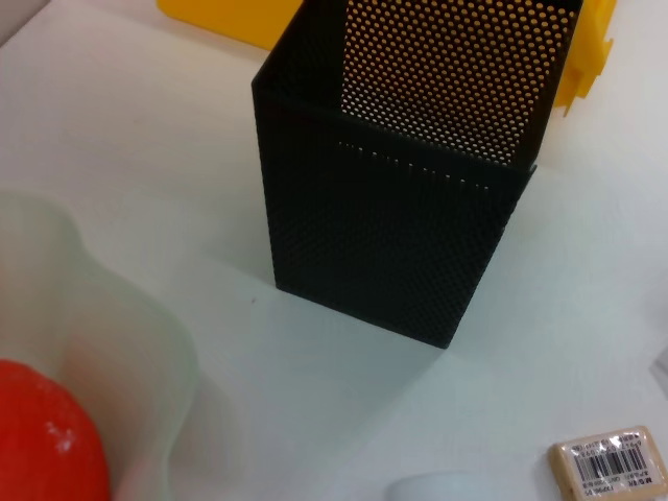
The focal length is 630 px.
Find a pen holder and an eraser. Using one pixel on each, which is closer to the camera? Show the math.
Pen holder: at (407, 209), depth ~ 17.5 cm
Eraser: at (611, 466), depth ~ 20.8 cm
Compare the depths: 17.5 < 20.8
Closer: pen holder
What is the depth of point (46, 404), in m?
0.183
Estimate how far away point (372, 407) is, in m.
0.230
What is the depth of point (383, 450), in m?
0.222
